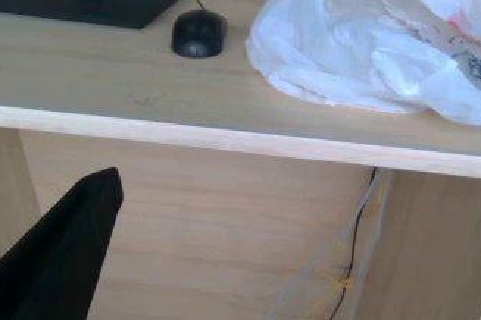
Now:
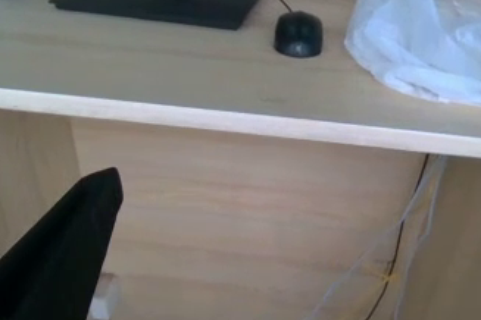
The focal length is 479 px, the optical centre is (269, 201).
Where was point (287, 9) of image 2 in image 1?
[199, 7]
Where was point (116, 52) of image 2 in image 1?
[2, 52]
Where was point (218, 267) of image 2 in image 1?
[173, 271]
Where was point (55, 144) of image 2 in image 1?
out of view
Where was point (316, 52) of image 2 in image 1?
[215, 52]
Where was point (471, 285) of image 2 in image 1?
[408, 293]
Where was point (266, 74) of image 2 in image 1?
[152, 75]
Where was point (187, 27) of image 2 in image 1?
[89, 26]
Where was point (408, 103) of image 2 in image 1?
[293, 106]
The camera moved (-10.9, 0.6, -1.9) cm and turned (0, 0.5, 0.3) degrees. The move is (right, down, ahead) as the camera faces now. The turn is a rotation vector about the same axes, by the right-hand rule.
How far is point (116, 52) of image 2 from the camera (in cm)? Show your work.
In image 1: (2, 52)
Lens distortion: small
With the camera's turn undone = (2, 52) rotated by (0, -0.5, -0.3) degrees = (-4, 53)
Parallax in x = -4 - 116 = -120 px
Pixels from centre = -4 - 269 = -273 px
Depth = (focal length × move right - pixels from centre × move ahead) / parallax = (479 × (-10.9) - (-273) × (-1.9)) / (-120) = (-5221.1 - 518.7) / (-120) = -5739.8 / (-120) = 47.8 cm
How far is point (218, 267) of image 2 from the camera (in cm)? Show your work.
In image 1: (173, 271)
Lens distortion: small
With the camera's turn undone = (173, 271) rotated by (0, -0.5, -0.3) degrees = (169, 272)
Parallax in x = 169 - 218 = -49 px
Pixels from centre = 169 - 269 = -100 px
Depth = (focal length × move right - pixels from centre × move ahead) / parallax = (479 × (-10.9) - (-100) × (-1.9)) / (-49) = (-5221.1 - 190) / (-49) = -5411.1 / (-49) = 110.4 cm
